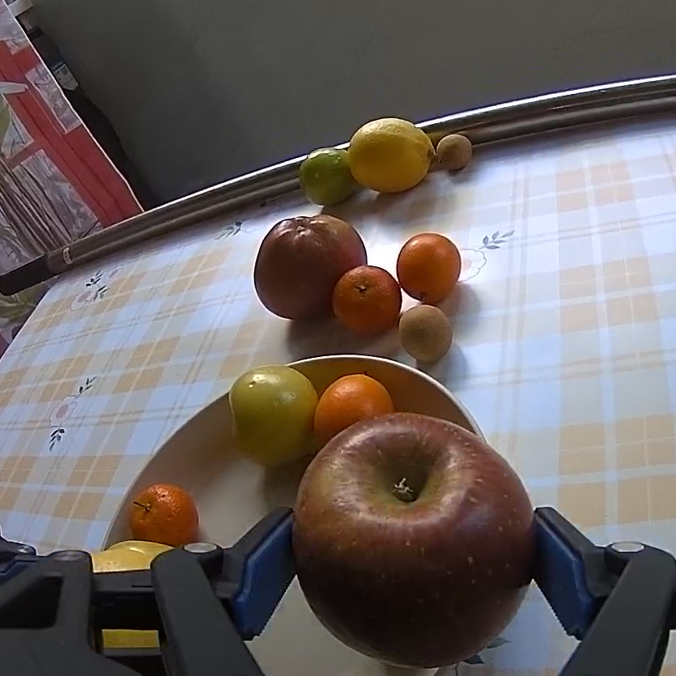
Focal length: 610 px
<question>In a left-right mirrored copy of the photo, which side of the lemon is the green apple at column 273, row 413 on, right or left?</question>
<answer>right</answer>
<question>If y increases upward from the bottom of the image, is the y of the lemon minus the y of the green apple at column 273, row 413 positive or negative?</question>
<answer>positive</answer>
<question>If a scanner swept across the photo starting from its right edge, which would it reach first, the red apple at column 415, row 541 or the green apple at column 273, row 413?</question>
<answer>the red apple</answer>
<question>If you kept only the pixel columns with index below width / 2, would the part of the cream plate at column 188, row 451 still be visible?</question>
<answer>yes</answer>
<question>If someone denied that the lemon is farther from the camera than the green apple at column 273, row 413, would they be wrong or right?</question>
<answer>wrong</answer>
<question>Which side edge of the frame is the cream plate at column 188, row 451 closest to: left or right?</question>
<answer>left</answer>
